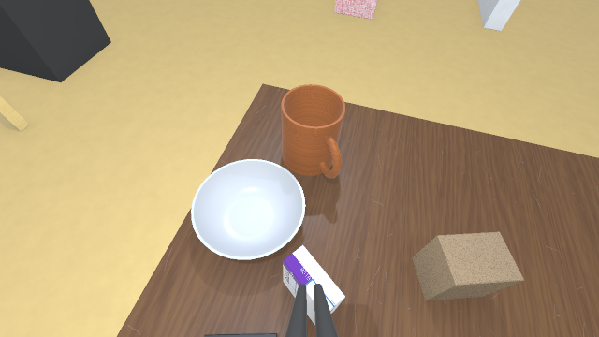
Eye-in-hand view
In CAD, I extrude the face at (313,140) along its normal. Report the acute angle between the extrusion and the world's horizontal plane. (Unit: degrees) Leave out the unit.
0
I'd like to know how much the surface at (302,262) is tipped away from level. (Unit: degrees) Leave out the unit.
0
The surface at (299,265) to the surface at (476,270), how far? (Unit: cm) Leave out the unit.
17
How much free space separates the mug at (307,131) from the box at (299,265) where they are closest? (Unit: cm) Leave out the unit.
11
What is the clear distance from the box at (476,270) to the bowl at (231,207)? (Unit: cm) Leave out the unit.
14
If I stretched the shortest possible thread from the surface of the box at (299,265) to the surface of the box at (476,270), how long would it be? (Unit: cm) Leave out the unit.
11
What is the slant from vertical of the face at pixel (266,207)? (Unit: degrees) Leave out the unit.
90
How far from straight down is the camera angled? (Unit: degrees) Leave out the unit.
36
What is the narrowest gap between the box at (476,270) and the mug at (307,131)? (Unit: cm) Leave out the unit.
13
